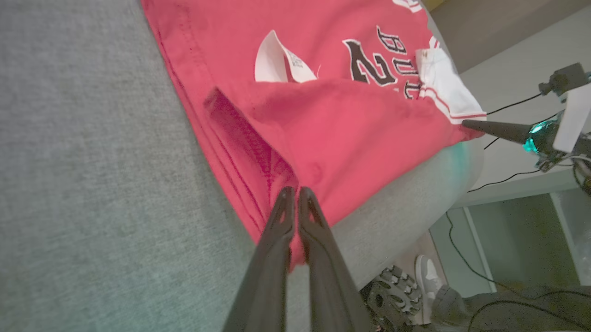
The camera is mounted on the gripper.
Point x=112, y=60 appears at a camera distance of 10.4 cm.
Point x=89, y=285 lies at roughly 8.7 cm from the camera.
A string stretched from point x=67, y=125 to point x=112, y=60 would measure 3.8 cm.
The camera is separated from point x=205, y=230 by 11.8 cm.
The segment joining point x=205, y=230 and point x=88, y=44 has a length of 10.5 cm.
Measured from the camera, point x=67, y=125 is 9.0 cm away.
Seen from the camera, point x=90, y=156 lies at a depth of 9.3 cm.
